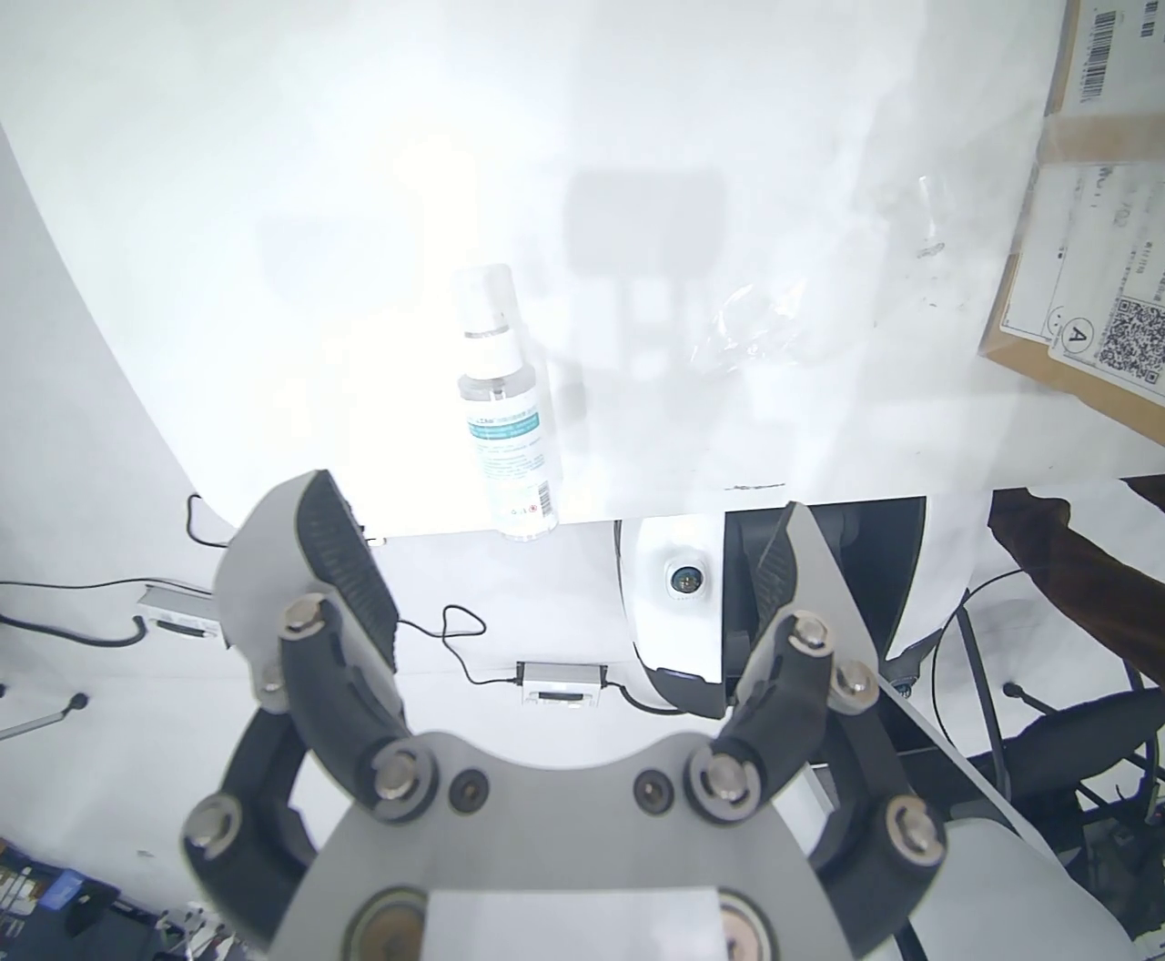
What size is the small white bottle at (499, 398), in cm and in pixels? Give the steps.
True size: about 14.0 cm
Endpoints: (474, 268), (528, 540)
Size in pixels = sqrt((528 - 474)^2 + (540 - 268)^2) = 277 px
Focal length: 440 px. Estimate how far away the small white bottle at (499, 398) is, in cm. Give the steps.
Distance = focal length * true size / size in pixels = 440 * 14.0 / 277 = 22.2 cm
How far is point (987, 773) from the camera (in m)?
1.049
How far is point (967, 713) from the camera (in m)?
1.484
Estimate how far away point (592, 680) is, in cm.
131.2
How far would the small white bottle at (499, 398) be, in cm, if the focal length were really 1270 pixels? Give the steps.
Distance = focal length * true size / size in pixels = 1270 * 14.0 / 277 = 64.2 cm
